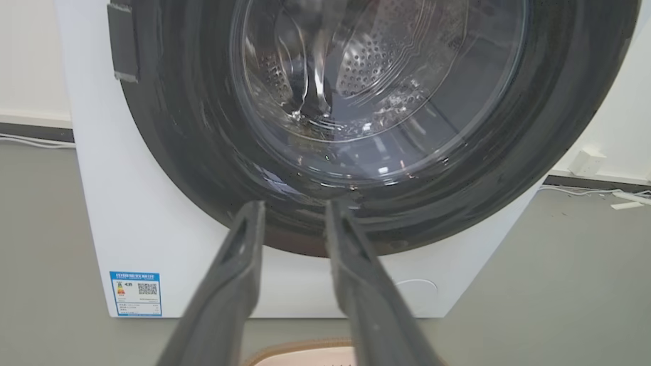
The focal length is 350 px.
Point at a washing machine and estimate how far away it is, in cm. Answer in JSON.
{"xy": [366, 59], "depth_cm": 38.5}
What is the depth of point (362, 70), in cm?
39.2
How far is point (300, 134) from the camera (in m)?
0.403
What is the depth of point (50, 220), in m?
0.682
